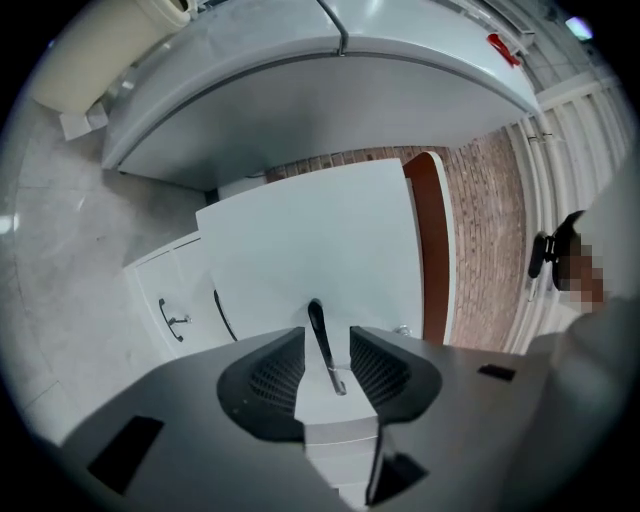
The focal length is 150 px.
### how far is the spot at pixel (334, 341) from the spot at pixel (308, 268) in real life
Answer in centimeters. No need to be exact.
8

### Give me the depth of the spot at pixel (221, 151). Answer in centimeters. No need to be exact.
40

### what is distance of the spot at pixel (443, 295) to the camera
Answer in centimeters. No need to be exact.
19

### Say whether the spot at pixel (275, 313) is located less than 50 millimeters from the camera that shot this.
No

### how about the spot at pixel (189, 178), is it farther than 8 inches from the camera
Yes

